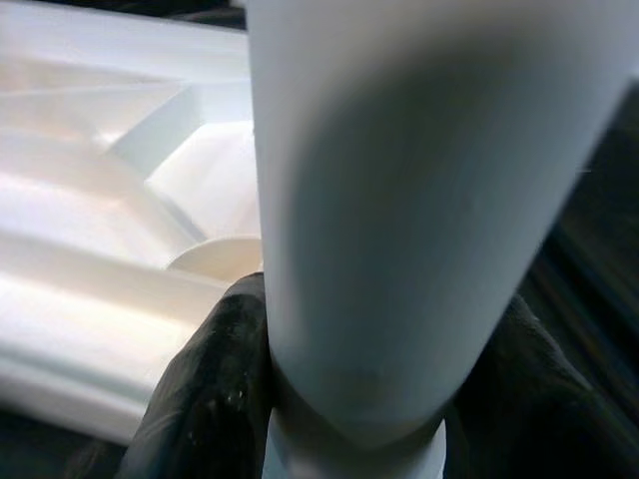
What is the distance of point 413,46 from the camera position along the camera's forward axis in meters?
0.043

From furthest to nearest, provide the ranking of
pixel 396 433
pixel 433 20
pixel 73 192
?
pixel 73 192
pixel 396 433
pixel 433 20

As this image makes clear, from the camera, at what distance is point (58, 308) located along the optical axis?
0.458 feet

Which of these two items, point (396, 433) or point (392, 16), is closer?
point (392, 16)

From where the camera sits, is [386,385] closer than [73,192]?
Yes

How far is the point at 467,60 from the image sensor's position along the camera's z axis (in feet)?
0.140

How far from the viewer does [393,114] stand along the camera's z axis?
0.047 metres

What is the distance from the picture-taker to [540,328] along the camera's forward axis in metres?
0.064

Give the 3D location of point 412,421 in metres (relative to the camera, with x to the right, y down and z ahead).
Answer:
(0.014, 0.029, 0.062)

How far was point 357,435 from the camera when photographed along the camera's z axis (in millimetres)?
63

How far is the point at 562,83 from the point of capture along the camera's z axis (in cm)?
4.5

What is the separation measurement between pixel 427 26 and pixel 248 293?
0.050 meters

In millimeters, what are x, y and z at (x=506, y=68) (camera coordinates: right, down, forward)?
(20, -18, 43)

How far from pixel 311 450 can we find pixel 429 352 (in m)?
0.031

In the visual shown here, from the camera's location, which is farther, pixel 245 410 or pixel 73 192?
pixel 73 192

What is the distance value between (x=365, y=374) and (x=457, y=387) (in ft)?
0.057

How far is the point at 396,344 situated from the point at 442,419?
0.023 meters

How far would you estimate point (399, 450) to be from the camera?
0.216ft

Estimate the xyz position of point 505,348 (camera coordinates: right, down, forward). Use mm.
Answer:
(28, 17, 60)

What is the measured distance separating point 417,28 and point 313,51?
0.043 ft

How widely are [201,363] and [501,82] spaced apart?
0.175 ft

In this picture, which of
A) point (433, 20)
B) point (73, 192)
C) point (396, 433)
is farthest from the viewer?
point (73, 192)

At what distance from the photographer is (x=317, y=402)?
0.201 feet
